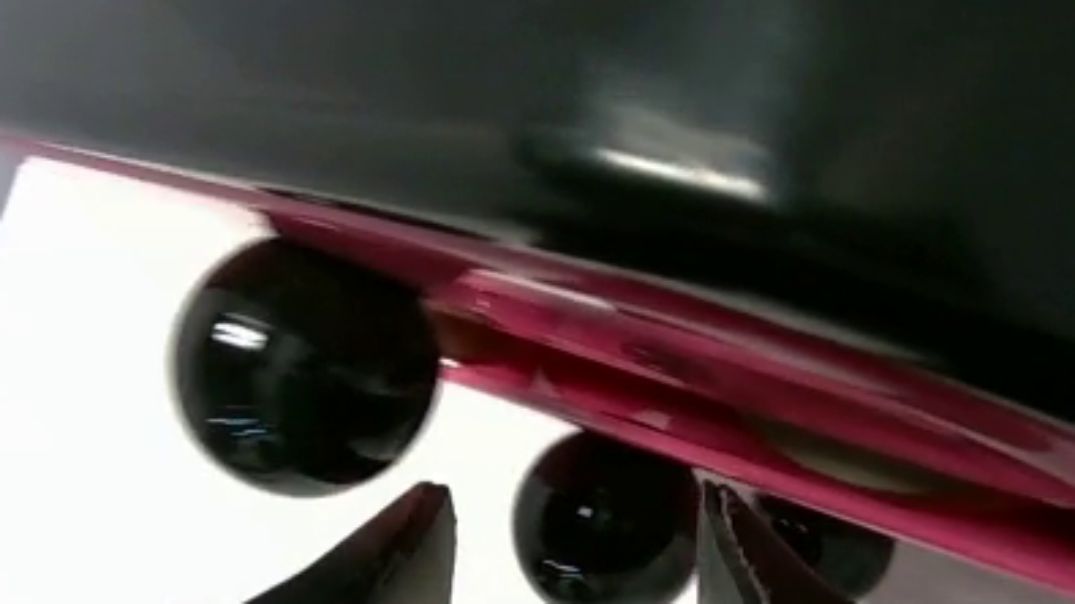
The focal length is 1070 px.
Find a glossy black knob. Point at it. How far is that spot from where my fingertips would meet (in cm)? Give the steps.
Where the fingertips would meet: at (573, 513), depth ≈ 14.9 cm
Glossy black knob: at (306, 352), depth ≈ 11.2 cm
Forward = object depth - fingertip depth = 11.2 - 14.9 = -3.7 cm
Right of the fingertips ≈ -2.6 cm
Down from the fingertips ≈ -2.1 cm
Total distance = √(forward² + right² + down²) = √((-3.7)² + (-2.6)² + (-2.1)²) = 5.0 cm
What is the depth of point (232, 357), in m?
0.113
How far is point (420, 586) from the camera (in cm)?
12.8
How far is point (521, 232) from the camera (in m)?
0.063
